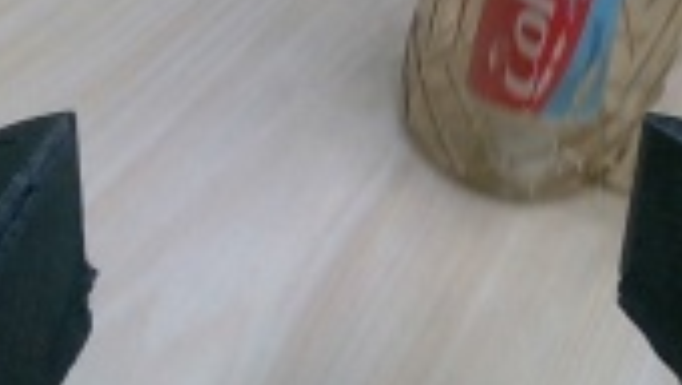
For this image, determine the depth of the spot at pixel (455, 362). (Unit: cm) 22.9 cm
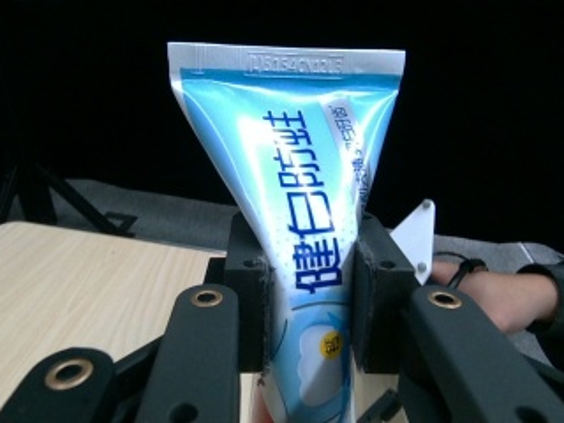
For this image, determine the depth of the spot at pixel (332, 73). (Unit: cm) 9.8 cm
